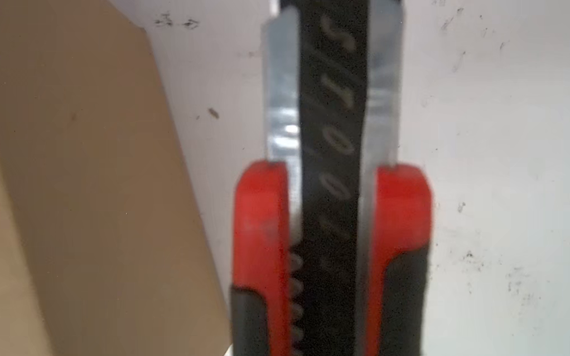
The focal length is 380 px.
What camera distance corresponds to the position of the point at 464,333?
0.265 m

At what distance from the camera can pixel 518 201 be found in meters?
0.262

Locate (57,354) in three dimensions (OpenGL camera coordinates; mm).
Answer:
(-72, -54, -131)

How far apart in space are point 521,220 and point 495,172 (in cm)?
3.9

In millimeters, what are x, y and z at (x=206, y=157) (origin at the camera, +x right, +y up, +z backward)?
(-56, 14, -292)

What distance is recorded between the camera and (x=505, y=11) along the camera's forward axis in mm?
267

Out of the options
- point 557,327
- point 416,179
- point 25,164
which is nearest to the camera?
point 416,179

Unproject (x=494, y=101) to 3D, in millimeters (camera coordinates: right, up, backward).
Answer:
(159, 54, -266)

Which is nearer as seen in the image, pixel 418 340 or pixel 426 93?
pixel 418 340

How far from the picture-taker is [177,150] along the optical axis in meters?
0.289

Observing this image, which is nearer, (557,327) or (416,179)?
(416,179)

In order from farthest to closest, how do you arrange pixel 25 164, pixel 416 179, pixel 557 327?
pixel 557 327 > pixel 25 164 > pixel 416 179

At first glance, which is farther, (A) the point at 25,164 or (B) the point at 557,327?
(B) the point at 557,327

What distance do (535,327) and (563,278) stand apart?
0.132 feet

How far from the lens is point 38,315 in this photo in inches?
5.10

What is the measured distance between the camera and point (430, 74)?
27.3cm

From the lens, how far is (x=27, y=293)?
130mm

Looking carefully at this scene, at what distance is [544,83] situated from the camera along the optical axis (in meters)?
0.262

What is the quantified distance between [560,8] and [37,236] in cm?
34.6

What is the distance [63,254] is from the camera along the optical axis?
147 millimetres

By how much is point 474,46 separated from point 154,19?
242mm

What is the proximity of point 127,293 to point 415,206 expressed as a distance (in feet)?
0.528

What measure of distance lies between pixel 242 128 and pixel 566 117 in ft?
0.801
